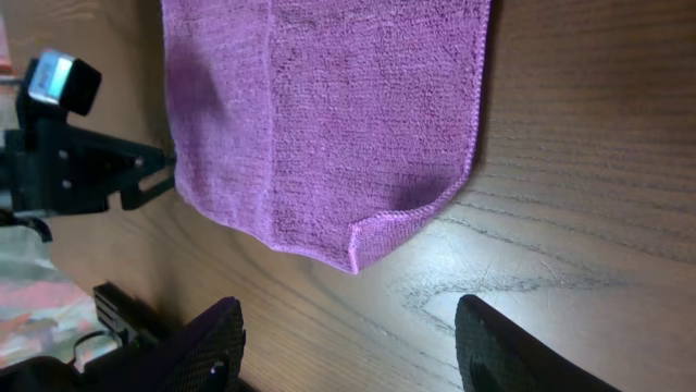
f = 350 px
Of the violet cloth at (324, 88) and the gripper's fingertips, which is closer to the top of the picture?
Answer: The violet cloth at (324, 88).
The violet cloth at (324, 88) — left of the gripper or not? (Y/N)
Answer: Y.
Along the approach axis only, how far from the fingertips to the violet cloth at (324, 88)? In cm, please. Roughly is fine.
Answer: ~17 cm.
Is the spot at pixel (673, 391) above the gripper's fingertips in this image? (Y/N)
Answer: N.
